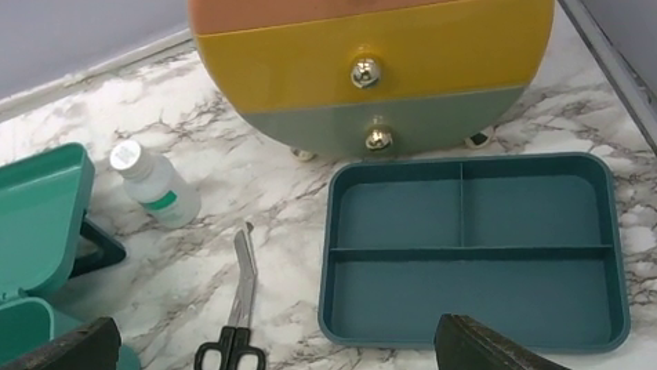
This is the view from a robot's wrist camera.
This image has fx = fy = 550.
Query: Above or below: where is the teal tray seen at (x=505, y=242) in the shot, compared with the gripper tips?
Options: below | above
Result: above
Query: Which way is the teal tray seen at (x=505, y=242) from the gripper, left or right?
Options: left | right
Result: right
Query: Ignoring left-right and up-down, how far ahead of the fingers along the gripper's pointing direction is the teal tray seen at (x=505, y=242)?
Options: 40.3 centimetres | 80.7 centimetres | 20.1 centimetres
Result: 20.1 centimetres
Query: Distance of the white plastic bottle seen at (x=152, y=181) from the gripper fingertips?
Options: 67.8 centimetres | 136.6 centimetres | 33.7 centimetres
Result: 33.7 centimetres
